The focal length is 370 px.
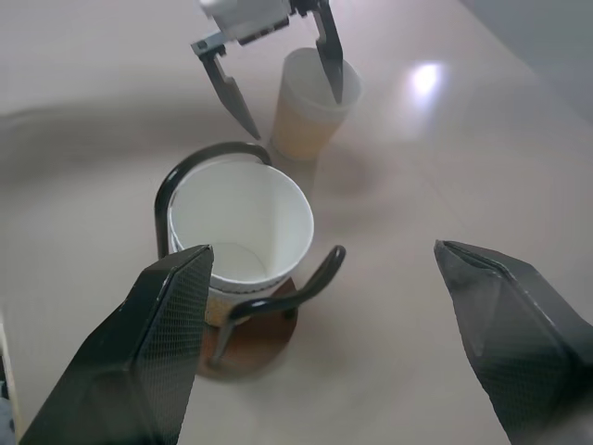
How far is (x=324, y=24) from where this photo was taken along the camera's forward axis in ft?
0.86

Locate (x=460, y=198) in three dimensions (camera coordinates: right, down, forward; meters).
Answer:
(0.198, -0.027, 0.426)

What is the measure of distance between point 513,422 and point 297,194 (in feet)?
0.52

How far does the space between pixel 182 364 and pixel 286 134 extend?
11.55 inches

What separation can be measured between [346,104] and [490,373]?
281 mm

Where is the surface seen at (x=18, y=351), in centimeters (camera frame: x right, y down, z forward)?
(-17.6, 8.3, 23.2)

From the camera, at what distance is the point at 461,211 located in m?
0.41

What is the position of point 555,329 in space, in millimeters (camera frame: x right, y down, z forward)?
(44, 18, 60)

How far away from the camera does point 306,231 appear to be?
0.687ft

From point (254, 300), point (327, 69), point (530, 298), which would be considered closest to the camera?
point (530, 298)

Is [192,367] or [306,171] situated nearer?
[192,367]

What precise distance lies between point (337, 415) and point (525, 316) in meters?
0.22

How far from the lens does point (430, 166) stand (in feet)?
1.45

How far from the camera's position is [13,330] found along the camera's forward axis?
23.8cm

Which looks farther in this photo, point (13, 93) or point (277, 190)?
point (13, 93)

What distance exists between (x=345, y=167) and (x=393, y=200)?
63 millimetres

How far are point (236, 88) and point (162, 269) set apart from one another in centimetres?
23.8

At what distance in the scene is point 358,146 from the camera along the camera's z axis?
421 millimetres

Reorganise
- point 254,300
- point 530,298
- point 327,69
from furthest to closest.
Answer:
point 327,69 → point 254,300 → point 530,298

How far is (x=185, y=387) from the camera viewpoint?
0.256 feet

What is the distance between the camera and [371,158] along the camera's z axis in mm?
417

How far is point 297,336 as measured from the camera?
0.28 metres

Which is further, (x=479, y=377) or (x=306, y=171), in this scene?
(x=306, y=171)
